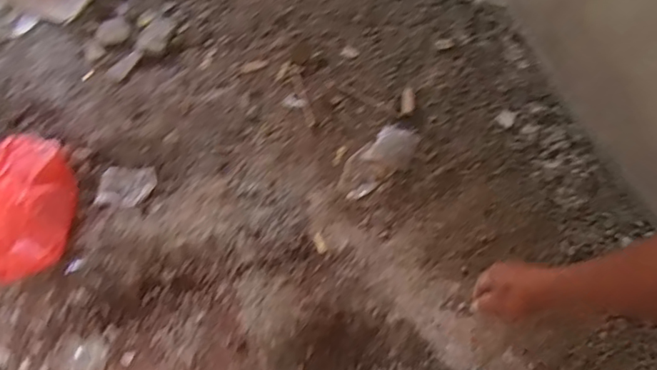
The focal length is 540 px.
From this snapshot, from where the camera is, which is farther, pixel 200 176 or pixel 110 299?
pixel 200 176

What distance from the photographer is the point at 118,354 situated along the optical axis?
1.280 m

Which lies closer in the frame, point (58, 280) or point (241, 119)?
point (58, 280)

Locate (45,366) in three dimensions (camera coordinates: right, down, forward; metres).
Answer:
(-0.683, 0.439, 1.295)

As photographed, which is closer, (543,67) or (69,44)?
(543,67)

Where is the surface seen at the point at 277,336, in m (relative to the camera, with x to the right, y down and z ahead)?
(-0.114, 0.337, 1.198)

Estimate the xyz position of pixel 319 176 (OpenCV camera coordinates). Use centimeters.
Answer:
(-2.5, -2.3, 148.4)

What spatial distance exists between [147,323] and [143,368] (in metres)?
0.111

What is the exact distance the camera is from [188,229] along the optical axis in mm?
1404

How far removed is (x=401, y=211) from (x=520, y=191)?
317mm

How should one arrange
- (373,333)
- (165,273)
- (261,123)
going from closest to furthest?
1. (373,333)
2. (165,273)
3. (261,123)

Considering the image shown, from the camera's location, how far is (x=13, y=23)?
5.534 feet

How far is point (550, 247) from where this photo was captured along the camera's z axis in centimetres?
137.8

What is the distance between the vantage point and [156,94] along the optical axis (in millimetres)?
1565

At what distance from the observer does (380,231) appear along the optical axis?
4.554 ft

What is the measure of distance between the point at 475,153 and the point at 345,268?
1.606 feet

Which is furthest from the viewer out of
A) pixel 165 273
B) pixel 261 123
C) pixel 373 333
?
pixel 261 123

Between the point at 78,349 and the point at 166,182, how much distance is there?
1.562ft

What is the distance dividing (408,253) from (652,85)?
651mm

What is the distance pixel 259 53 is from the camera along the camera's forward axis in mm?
1632

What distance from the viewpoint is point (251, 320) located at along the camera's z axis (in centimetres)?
121.8

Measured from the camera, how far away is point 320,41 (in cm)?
162.5

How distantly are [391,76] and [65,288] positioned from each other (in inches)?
41.95
